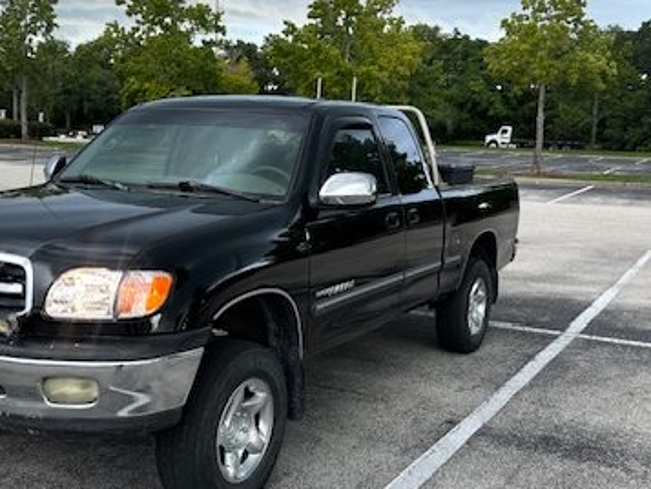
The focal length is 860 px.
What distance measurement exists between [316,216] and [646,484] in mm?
2090

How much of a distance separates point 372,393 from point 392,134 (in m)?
1.68

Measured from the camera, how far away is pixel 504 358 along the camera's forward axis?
658cm

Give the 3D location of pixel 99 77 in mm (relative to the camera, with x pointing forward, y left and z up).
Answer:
(77932, 20609, 15201)

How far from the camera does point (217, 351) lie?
3.66 metres

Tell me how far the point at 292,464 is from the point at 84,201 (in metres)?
1.67

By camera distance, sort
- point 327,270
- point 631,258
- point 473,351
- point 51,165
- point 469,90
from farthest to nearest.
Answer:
point 469,90 → point 631,258 → point 473,351 → point 51,165 → point 327,270

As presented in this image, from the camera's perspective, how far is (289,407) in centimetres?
421

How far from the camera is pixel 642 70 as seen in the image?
7704cm

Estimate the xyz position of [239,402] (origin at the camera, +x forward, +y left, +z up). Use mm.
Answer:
(3763, 376, -691)

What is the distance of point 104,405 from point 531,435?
8.65ft

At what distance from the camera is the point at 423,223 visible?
5.56 meters

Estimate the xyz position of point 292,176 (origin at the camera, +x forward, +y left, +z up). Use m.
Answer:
(4.41, 0.17, 0.35)

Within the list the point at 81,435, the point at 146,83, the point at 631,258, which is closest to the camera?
the point at 81,435

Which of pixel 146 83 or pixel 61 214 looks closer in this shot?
pixel 61 214

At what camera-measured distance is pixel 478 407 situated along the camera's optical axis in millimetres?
5370

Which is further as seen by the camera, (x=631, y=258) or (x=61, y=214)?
(x=631, y=258)

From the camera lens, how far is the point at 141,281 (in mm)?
3342

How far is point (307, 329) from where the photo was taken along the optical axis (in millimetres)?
4278

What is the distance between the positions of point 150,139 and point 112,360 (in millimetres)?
2010

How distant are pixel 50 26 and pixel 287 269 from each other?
4995 centimetres

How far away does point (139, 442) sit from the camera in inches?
178

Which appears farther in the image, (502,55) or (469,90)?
(469,90)
